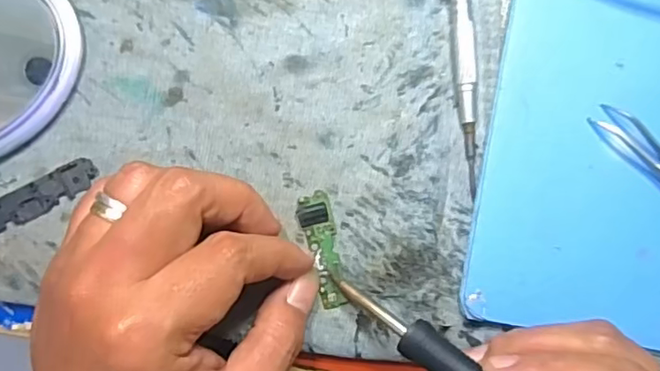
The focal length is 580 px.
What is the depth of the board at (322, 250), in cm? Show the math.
Opposite edges: (309, 196), (337, 308)
Actual span ≈ 4.9 cm
Span in pixels = √((337 - 309)² + (308 - 196)²) = 115 px
Distance = focal length × actual span / span in pixels = 580 × 4.9 / 115 = 24.7 cm
